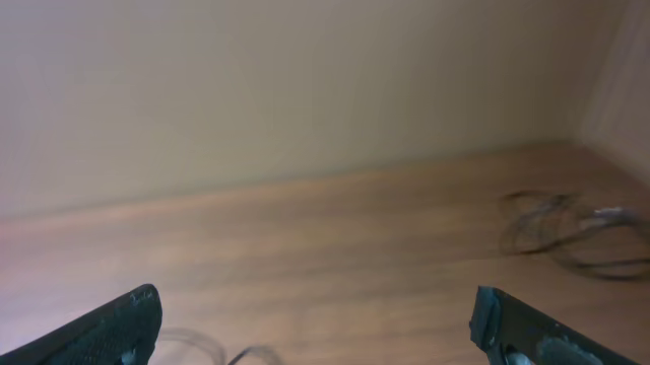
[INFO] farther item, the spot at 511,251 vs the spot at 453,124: The spot at 453,124.
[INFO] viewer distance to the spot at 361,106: 0.589 meters.
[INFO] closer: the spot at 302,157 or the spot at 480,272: The spot at 480,272.
